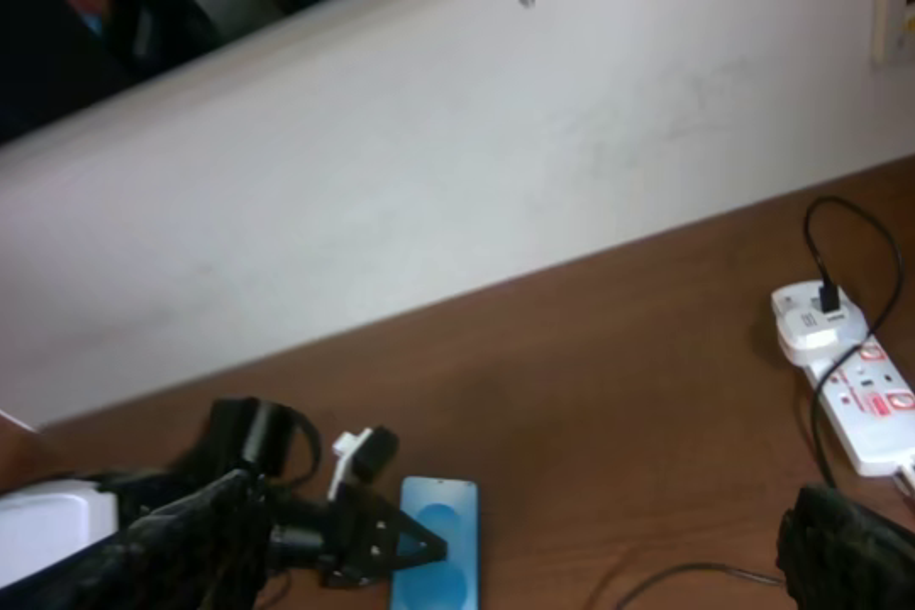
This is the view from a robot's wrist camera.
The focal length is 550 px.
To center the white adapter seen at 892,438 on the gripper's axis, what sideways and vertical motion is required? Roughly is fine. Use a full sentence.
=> To line the gripper up with the white adapter seen at 892,438 in its own frame, it should move 11 in right and 8 in down.
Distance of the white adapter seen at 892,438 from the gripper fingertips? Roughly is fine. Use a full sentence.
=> The white adapter seen at 892,438 lies roughly 17 in from the fingertips.
